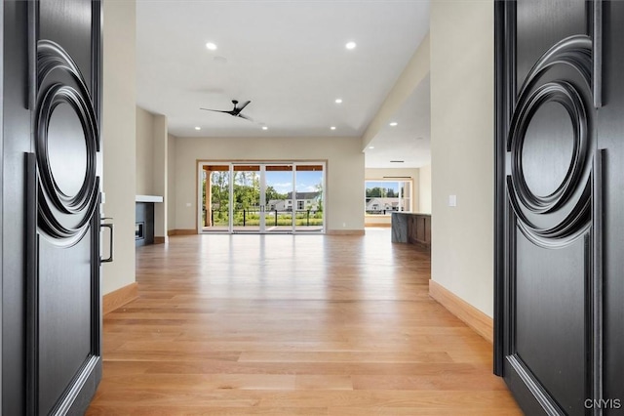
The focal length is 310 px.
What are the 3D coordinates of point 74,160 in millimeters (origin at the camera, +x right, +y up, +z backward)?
(-950, 189, -1239)

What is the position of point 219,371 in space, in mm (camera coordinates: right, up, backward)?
(-490, -869, -1647)

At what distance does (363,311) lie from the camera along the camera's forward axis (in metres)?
2.60

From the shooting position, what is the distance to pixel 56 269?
3.63 ft

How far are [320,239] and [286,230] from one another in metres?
2.33

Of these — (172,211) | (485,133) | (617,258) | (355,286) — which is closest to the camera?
(617,258)

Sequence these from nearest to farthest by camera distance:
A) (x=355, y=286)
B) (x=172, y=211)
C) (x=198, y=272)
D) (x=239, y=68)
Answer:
(x=355, y=286) < (x=198, y=272) < (x=239, y=68) < (x=172, y=211)

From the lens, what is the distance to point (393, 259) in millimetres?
5277

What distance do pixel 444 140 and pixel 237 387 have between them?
2492 mm

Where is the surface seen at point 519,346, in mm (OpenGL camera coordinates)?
(947, -630, -1415)

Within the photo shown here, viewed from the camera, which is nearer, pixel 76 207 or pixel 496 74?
pixel 76 207

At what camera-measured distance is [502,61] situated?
158 cm

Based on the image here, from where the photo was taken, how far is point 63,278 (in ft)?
3.84

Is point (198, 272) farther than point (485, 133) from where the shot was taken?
Yes

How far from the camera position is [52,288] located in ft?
3.52

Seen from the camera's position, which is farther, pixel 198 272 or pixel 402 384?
pixel 198 272

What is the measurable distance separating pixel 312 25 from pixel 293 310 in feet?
11.4

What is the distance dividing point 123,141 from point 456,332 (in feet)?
10.3

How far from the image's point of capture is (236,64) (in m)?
5.09

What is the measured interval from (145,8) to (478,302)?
180 inches

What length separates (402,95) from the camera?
5480 millimetres

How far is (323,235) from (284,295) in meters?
6.97

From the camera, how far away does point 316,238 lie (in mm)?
9070
